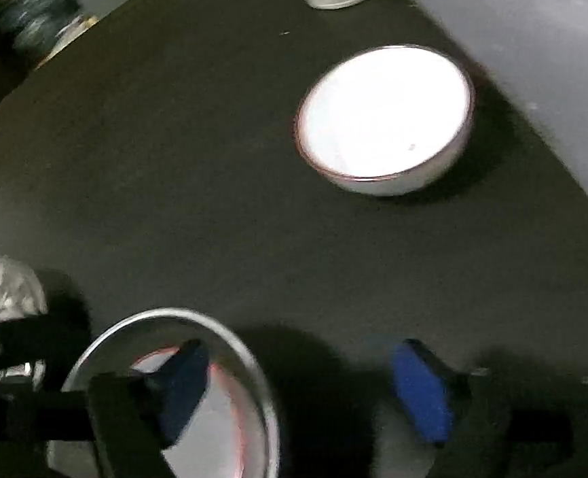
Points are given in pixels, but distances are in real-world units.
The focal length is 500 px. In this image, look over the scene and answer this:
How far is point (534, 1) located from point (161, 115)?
0.971 ft

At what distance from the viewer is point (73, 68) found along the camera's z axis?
525 millimetres

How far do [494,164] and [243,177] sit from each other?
0.150 meters

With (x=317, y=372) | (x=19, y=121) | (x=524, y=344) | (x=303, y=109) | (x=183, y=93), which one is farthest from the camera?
(x=19, y=121)

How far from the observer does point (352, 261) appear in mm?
251

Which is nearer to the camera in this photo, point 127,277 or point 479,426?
point 479,426

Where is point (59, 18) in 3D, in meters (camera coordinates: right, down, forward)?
(-0.817, -0.756, 1.498)

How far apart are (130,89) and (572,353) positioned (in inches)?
16.02

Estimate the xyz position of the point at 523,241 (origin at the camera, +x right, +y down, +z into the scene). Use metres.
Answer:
(0.105, 0.001, 0.216)

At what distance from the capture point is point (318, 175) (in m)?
0.286

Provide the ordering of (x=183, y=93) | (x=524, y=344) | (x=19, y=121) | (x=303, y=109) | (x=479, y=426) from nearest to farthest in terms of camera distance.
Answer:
(x=479, y=426), (x=524, y=344), (x=303, y=109), (x=183, y=93), (x=19, y=121)

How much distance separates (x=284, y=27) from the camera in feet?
1.219

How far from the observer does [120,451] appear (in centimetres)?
6.7

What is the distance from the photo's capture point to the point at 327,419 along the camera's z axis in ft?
0.716

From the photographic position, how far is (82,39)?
55.9cm

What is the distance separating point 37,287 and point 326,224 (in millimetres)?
196

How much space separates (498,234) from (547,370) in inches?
2.69

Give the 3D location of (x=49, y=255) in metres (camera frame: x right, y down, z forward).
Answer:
(-0.195, 0.015, 0.370)

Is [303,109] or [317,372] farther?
[303,109]

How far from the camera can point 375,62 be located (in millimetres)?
257

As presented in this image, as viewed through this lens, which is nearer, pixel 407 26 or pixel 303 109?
pixel 303 109

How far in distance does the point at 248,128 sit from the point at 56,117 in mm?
273

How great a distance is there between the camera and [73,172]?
0.410 meters
